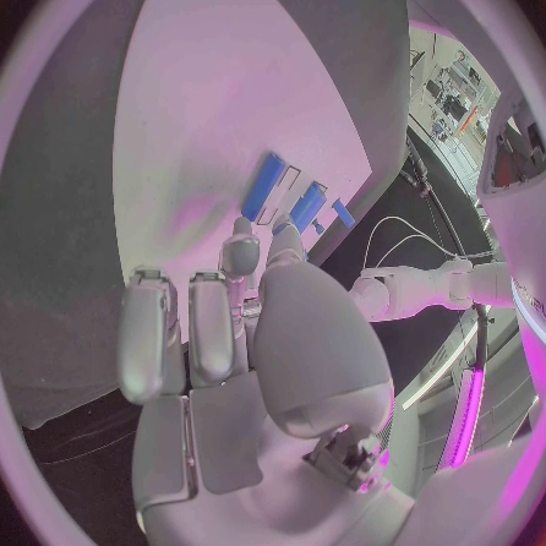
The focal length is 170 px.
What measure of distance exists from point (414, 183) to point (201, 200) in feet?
2.651

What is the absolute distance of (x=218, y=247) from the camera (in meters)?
0.156

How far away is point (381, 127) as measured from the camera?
0.581 feet

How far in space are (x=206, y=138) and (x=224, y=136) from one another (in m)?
0.011

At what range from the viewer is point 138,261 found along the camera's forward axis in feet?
0.323

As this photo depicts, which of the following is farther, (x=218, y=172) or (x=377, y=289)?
(x=377, y=289)

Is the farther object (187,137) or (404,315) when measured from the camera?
(404,315)

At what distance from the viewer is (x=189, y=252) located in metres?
0.132

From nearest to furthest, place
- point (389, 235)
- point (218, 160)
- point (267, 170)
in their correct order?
point (218, 160), point (267, 170), point (389, 235)

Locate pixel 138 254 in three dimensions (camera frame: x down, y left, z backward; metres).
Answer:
(-0.011, 0.096, -0.095)

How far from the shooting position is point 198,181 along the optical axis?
0.304ft

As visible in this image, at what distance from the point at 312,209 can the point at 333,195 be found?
0.107 meters

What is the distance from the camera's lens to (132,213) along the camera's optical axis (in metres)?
0.074

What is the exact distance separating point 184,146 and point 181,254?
7.6 centimetres

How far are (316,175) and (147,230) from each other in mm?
170

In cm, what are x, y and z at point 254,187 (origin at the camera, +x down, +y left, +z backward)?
(-5.5, 1.5, -12.5)

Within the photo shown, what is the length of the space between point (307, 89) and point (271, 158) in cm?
4.9

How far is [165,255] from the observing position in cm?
11.5

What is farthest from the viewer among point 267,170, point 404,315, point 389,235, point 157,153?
point 389,235

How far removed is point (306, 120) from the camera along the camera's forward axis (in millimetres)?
107

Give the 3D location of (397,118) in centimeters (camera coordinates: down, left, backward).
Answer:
(-20.9, -21.0, -18.2)

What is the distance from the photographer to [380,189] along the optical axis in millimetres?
461

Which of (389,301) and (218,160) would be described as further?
(389,301)
